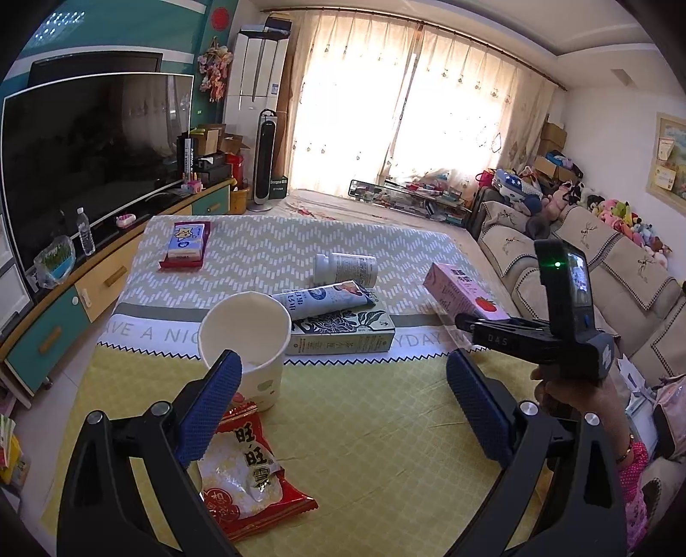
Of the surface at (347,216) and the surface at (289,180), which is a longer way from the camera? -> the surface at (289,180)
Report the depth value at the surface at (452,208). Round it. -> about 2.5 m
So how far away from us is the surface at (362,339) in this picture? Round it. -> about 0.3 m
farther from camera: the surface at (418,79) or the surface at (426,246)? -> the surface at (418,79)
What is the distance between the surface at (317,268) and the surface at (289,180), measured point to point? Round it. -> about 2.7 m
How far does the surface at (317,268) lie from the point of view of this shot? Round it. -> about 0.3 m
